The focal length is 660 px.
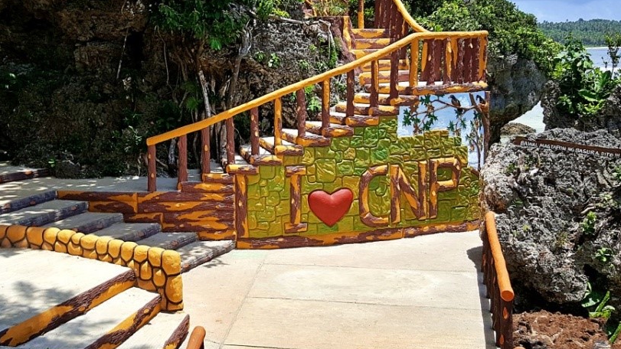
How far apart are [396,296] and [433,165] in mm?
2468

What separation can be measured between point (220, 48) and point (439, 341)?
189 inches

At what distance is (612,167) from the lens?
657cm

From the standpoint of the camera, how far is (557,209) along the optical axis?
650 centimetres

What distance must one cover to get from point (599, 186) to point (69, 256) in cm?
496

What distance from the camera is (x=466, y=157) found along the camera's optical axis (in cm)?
829

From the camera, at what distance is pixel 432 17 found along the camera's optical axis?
1234cm

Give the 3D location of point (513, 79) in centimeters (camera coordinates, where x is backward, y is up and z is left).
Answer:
(-1395, 195, -415)

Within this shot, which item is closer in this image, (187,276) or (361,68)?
(187,276)

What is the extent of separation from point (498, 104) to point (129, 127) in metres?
8.45

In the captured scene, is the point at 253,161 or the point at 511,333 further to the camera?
the point at 253,161

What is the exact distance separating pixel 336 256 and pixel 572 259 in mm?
2335

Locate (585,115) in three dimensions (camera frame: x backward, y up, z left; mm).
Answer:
(-8362, 726, -3340)

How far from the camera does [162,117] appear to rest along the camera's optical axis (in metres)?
8.62

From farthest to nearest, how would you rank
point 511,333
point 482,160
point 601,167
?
point 482,160, point 601,167, point 511,333

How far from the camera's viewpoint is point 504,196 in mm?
6559

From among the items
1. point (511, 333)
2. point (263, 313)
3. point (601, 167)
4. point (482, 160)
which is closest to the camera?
point (511, 333)

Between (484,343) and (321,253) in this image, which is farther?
(321,253)

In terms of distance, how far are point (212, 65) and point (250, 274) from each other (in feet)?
10.3

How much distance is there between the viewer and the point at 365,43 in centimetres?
947

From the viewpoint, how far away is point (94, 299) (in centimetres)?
456

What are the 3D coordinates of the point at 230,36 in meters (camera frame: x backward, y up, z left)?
(-8.17, 1.73, 1.01)

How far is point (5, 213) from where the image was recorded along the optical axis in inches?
249
